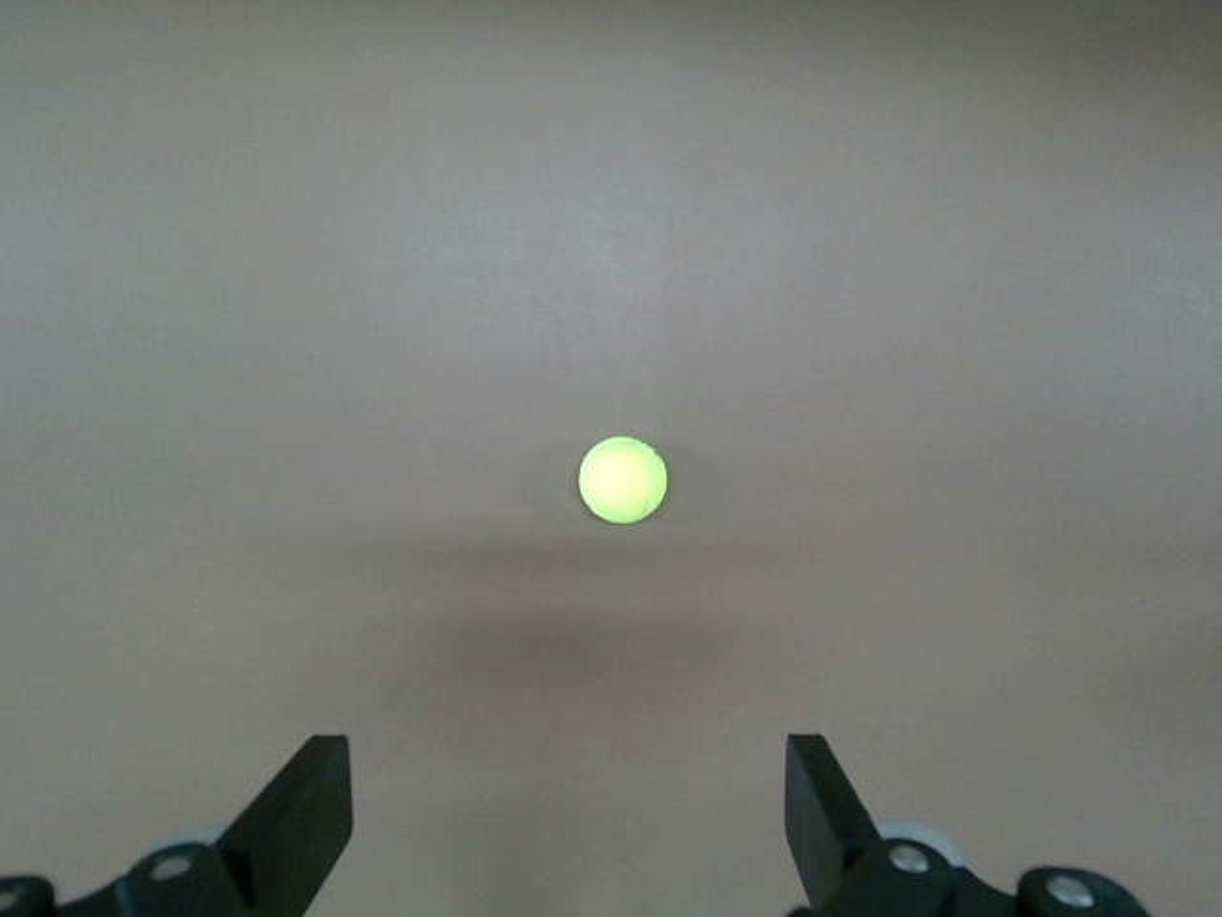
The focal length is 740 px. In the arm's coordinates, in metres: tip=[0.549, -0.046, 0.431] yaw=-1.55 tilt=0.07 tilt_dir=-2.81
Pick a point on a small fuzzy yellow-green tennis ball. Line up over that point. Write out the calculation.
Small fuzzy yellow-green tennis ball: at (621, 478)
Going straight down, the gripper lands at: (592, 470)
Error right in the image ≈ 0.022 m
Error up in the image ≈ -0.005 m
Image right, in the arm's axes = (cos(yaw), sin(yaw)) = (cos(-1.55), sin(-1.55)) = (0.021, -1.000)
Image up, in the arm's axes = (-sin(yaw), cos(yaw)) = (1.000, 0.021)
Move = error right × image right + error up × image up = 0.022 × (0.021, -1.000) + (-0.005) × (1.000, 0.021) = (-0.005, -0.022) m
Goal = tip + move = (0.549, -0.046) + (-0.005, -0.022) = (0.544, -0.068) m
Distance to move = √((-0.005)² + (-0.022)²) = 0.023 m
Lined up before the move (within 0.02 m)? 0.023 ≥ 0.02, so no
